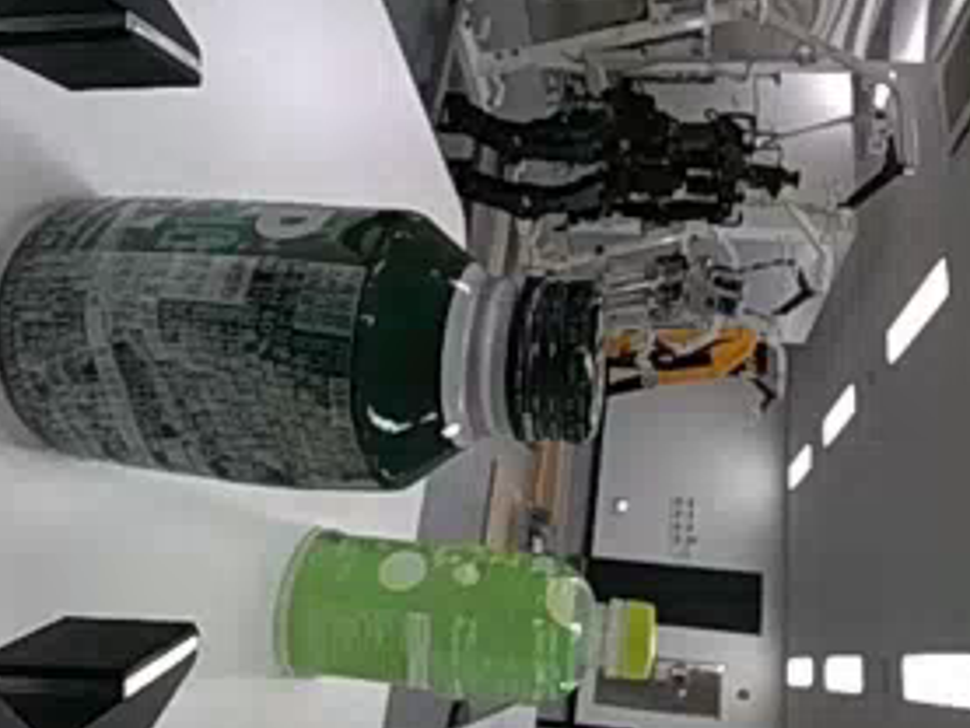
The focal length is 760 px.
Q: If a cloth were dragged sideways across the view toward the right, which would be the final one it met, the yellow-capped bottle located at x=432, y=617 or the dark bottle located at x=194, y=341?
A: the yellow-capped bottle
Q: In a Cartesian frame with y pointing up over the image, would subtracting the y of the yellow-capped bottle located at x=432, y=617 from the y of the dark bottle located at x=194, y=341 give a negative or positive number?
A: positive
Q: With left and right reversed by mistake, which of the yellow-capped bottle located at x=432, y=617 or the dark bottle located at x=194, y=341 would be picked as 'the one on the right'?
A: the dark bottle
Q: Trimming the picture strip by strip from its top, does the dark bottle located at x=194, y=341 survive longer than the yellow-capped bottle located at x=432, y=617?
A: no
